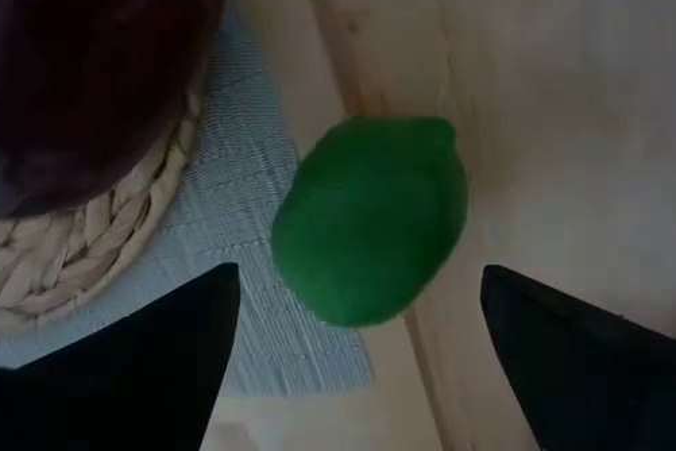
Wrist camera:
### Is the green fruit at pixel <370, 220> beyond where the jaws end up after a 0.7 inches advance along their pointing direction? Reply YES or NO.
NO

